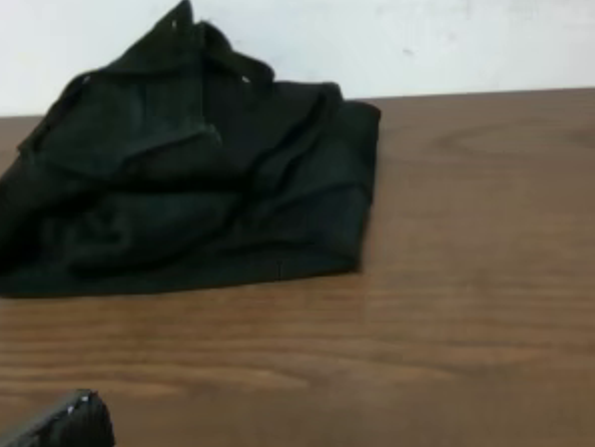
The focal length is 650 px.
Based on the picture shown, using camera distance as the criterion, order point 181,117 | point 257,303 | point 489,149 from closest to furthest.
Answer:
1. point 257,303
2. point 181,117
3. point 489,149

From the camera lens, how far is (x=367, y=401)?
1.044ft

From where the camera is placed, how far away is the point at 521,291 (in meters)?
0.365

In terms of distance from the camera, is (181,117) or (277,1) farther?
(277,1)

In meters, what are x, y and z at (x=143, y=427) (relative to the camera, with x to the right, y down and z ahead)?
(-0.070, 0.095, 0.327)

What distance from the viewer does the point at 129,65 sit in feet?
1.710

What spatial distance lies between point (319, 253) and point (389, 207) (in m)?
0.085

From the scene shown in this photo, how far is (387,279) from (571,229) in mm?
129

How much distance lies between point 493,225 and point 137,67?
29.3cm

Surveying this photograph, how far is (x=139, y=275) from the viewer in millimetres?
408

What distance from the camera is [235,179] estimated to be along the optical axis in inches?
15.75

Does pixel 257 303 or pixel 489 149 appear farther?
pixel 489 149

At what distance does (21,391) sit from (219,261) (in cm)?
12.0

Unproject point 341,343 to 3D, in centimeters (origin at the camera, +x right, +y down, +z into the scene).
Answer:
(2.5, 6.4, 35.3)

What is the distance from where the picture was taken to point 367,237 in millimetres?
431

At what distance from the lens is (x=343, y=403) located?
31.9 cm

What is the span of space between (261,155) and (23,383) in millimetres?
182

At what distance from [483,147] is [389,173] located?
8.5cm

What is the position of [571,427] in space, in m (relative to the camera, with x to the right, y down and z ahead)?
(0.125, 0.094, 0.285)

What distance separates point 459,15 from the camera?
1.849 ft

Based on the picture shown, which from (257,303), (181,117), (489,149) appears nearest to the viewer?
(257,303)

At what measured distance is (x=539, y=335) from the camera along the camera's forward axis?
1.098 ft

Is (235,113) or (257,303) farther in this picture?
(235,113)
